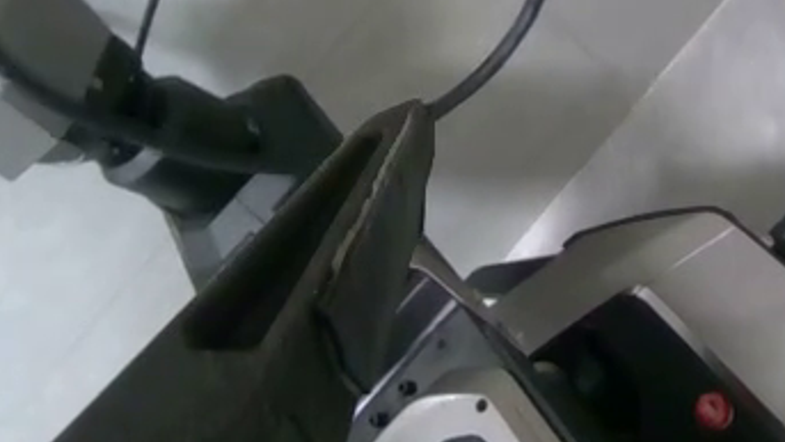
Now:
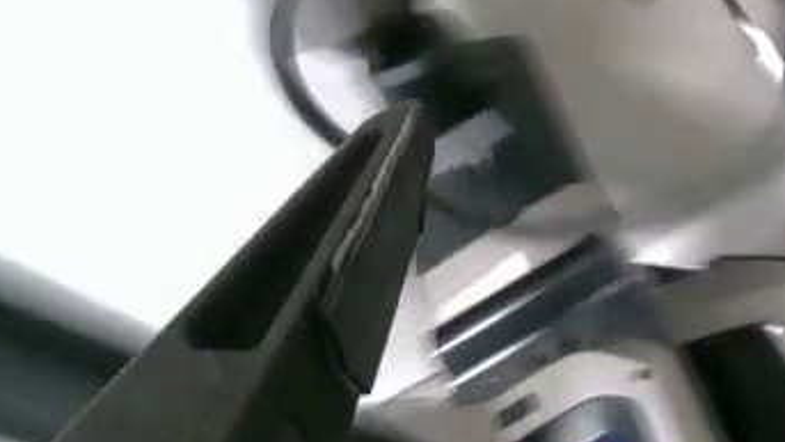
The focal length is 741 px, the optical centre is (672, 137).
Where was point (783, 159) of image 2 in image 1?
[627, 104]
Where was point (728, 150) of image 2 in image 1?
[567, 111]
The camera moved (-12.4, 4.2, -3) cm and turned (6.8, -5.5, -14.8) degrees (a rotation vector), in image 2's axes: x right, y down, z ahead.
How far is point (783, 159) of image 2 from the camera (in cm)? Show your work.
Match in image 1: (627, 104)
Lens distortion: small
Without the rotation = (627, 104) rotated by (-6.8, 5.5, 14.8) degrees = (696, 190)
Shift in x = 696 - 783 = -87 px
Pixels from centre = 696 - 672 = 24 px
Depth = (focal length · move right - pixels from centre · move ahead) / shift = (741 · (-12.4) - 24 · (-3)) / (-87) = (-9188.4 - (-72)) / (-87) = -9116.4 / (-87) = 104.8 cm
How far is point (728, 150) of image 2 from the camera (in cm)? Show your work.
Match in image 1: (567, 111)
Lens distortion: small
Without the rotation = (567, 111) rotated by (-6.8, 5.5, 14.8) degrees = (637, 181)
Shift in x = 637 - 728 = -91 px
Pixels from centre = 637 - 672 = -35 px
Depth = (focal length · move right - pixels from centre · move ahead) / shift = (741 · (-12.4) - (-35) · (-3)) / (-91) = (-9188.4 - 105) / (-91) = -9293.4 / (-91) = 102.1 cm
